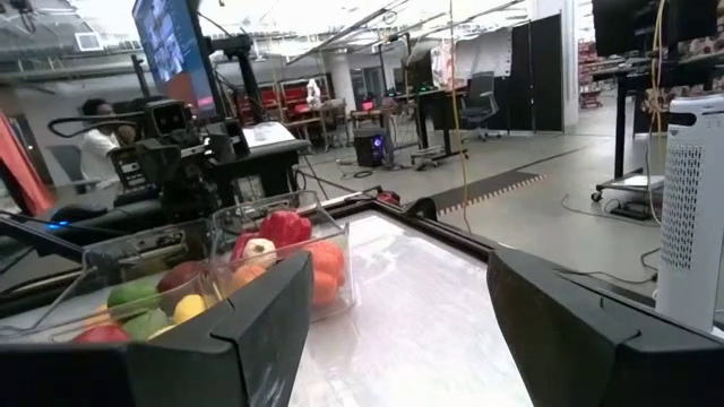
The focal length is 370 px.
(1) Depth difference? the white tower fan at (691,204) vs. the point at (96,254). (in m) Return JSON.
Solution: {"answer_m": 0.596}
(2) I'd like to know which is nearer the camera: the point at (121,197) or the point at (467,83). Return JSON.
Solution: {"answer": "point at (121,197)"}
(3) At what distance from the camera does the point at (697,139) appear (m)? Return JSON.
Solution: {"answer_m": 1.165}
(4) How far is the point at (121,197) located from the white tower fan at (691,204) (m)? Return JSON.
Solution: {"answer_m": 1.801}
